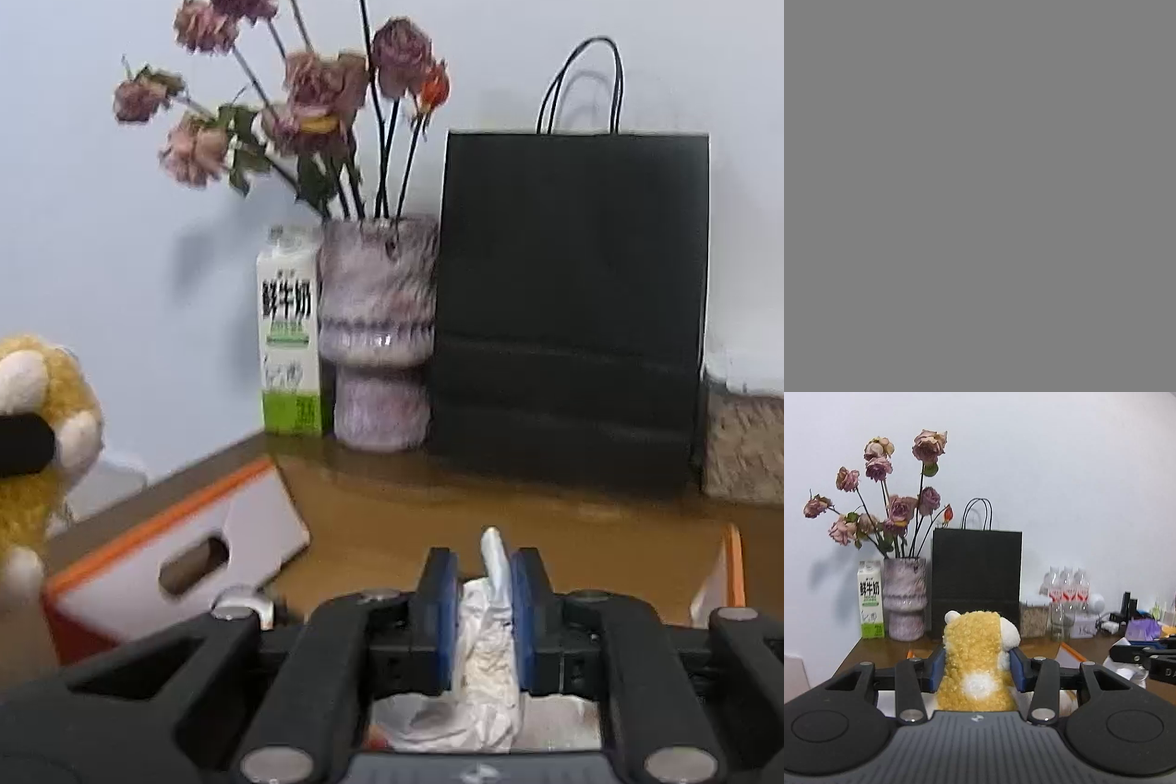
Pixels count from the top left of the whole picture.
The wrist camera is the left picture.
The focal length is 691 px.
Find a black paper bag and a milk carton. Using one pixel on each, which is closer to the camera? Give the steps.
Black paper bag: at (574, 298), depth ≈ 61.1 cm
Milk carton: at (289, 341), depth ≈ 74.7 cm
Depths: 61.1 < 74.7
Answer: black paper bag
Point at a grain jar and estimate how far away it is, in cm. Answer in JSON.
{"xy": [759, 429], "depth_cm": 57.8}
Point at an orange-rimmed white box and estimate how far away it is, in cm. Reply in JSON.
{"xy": [175, 548], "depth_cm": 38.6}
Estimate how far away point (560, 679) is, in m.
0.091
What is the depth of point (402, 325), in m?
0.680
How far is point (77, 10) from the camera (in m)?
0.880
